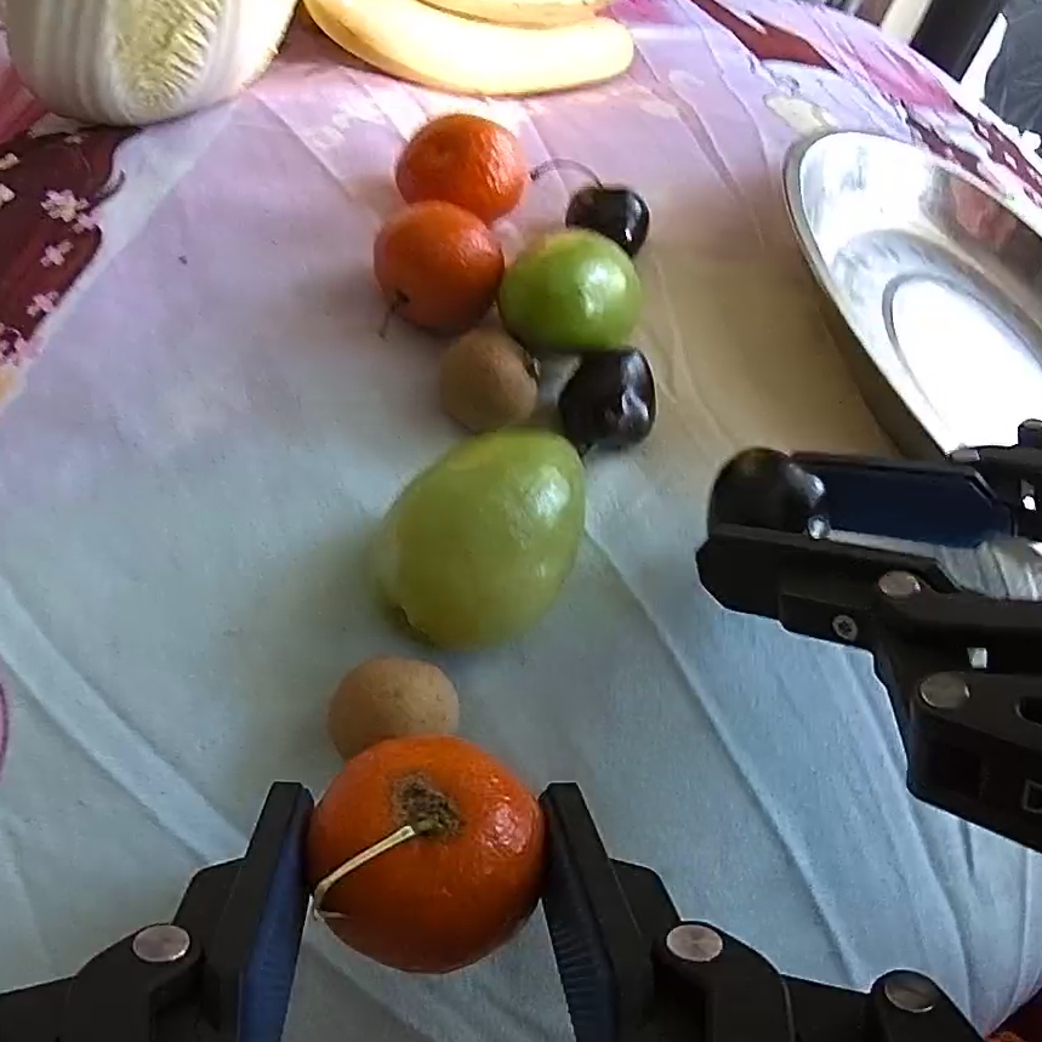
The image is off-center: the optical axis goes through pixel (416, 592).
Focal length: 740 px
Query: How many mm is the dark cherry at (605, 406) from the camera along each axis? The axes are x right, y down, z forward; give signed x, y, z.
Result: [47, -52, 176]
